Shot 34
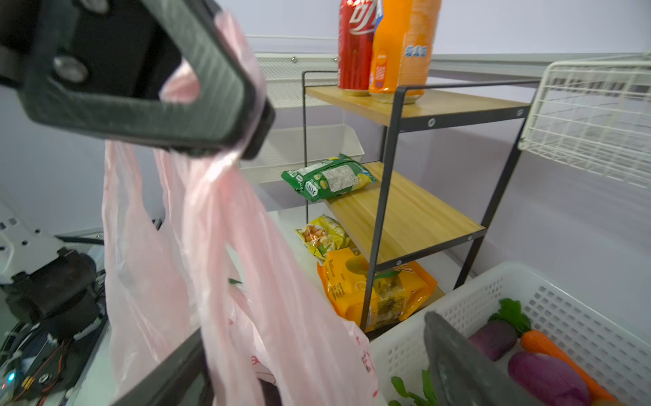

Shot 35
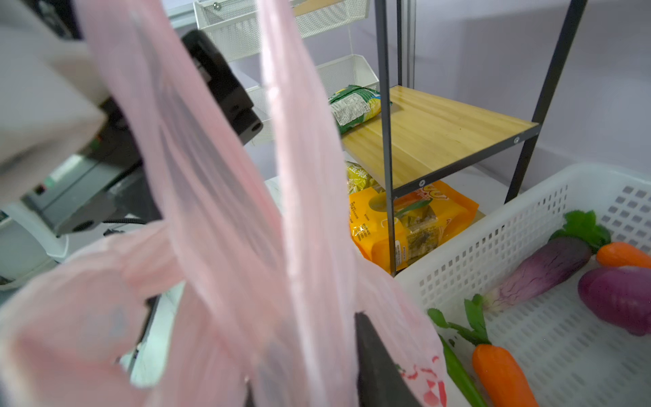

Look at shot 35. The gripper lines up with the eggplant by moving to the right.
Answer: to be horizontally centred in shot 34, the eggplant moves left.
